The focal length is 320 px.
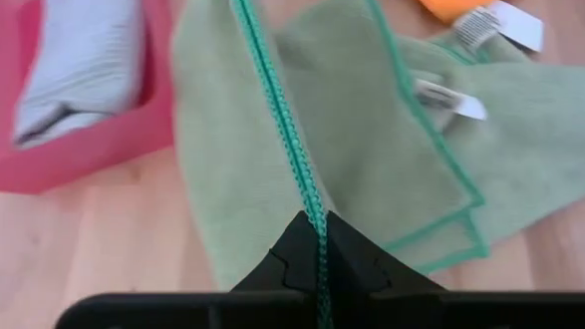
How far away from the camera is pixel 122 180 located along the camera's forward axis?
269 mm

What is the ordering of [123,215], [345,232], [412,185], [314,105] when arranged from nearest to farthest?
1. [345,232]
2. [412,185]
3. [314,105]
4. [123,215]

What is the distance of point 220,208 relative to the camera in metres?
0.225

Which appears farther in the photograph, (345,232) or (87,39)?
(87,39)

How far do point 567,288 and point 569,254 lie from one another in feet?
0.070

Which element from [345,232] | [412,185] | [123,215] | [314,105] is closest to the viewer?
[345,232]

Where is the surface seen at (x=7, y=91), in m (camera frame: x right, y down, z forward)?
(-0.277, -0.071, 0.307)

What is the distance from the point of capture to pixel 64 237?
261 millimetres

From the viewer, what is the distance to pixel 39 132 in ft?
0.847

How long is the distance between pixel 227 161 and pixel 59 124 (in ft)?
0.479

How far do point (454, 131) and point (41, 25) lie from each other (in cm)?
40.6

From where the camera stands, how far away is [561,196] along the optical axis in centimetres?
21.5

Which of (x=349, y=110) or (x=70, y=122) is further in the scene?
(x=70, y=122)

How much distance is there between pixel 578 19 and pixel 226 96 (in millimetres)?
275

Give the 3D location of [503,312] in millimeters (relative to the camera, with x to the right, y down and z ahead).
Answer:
(23, 16, 35)

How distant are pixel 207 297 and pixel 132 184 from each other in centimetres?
26.4

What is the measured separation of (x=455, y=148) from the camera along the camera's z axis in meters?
0.209

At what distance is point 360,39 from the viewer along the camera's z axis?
221 millimetres

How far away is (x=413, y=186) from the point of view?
0.658ft

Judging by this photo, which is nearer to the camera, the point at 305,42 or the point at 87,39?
the point at 305,42

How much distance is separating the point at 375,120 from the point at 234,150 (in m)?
0.097

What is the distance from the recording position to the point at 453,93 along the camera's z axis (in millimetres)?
206

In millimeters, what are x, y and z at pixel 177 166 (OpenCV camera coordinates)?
(-95, 2, 265)
